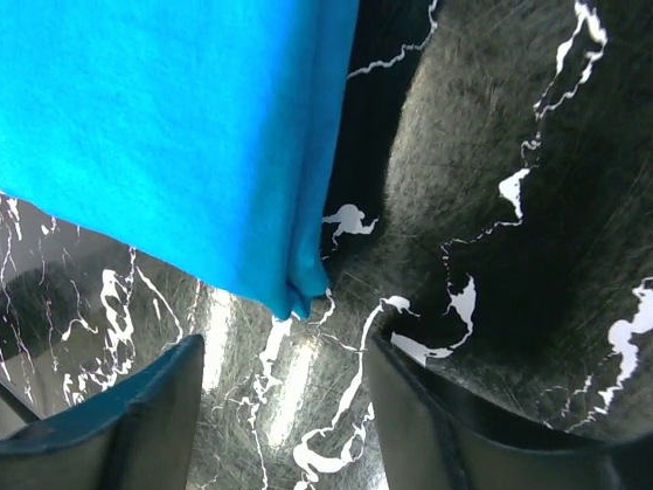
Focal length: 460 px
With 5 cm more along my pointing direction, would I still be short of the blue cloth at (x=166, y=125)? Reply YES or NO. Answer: NO
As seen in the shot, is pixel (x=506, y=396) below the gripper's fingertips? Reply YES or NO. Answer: YES
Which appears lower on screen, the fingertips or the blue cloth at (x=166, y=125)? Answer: The fingertips
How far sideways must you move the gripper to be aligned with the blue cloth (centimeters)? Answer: Left 3.0 cm
